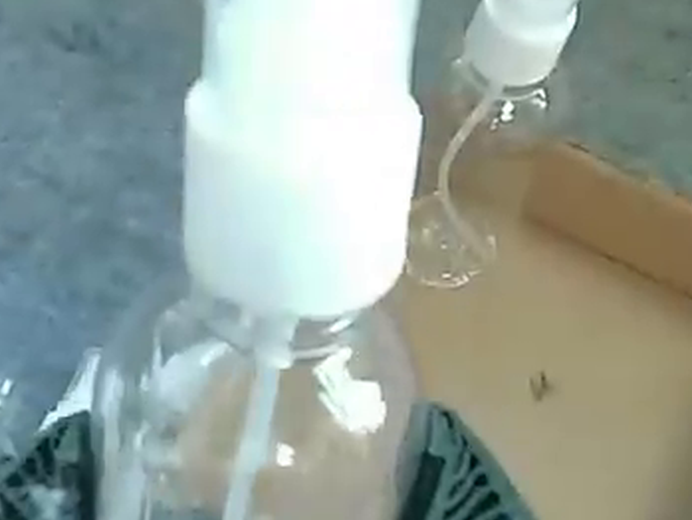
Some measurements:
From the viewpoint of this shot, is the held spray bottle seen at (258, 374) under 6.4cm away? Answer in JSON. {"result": false}
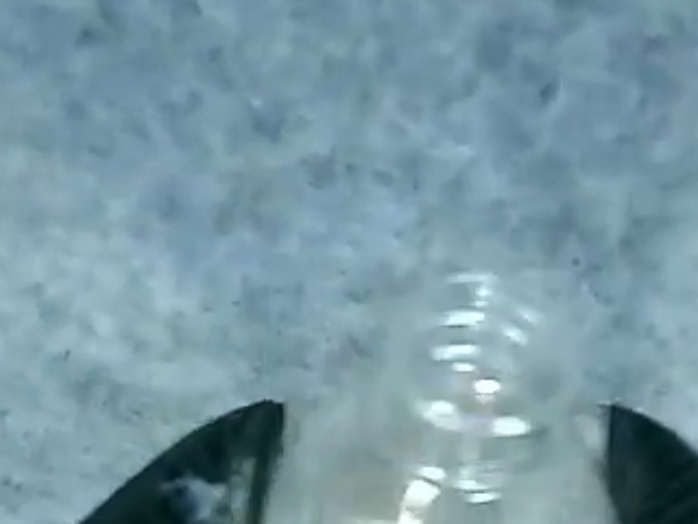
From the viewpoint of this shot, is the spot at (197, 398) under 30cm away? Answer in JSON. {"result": true}
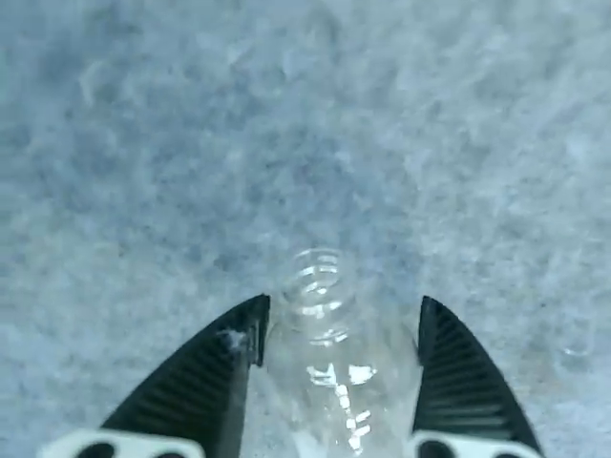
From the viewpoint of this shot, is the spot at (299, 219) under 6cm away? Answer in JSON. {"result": false}
